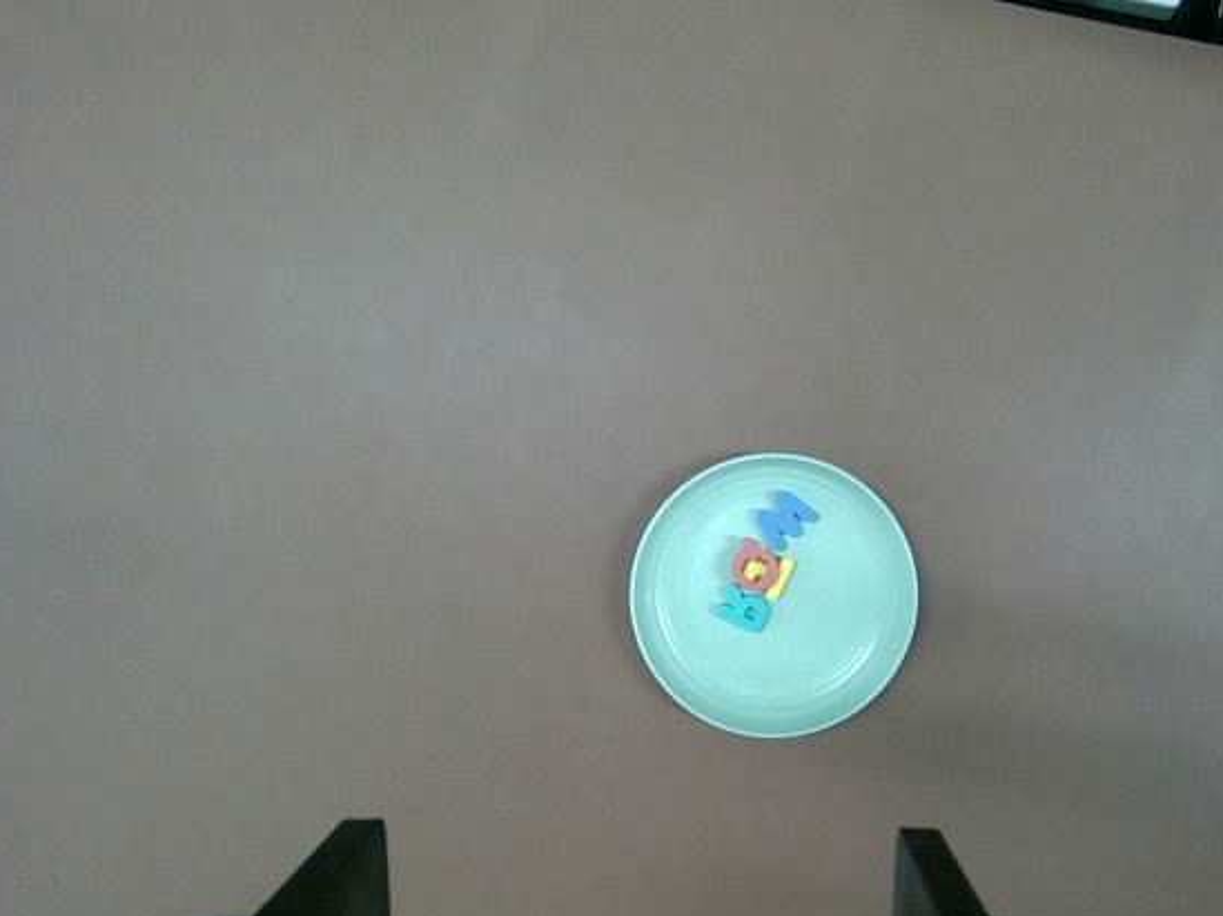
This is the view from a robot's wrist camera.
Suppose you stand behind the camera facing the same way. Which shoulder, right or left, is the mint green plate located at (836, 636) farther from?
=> left
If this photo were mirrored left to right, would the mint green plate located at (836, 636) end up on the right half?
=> no
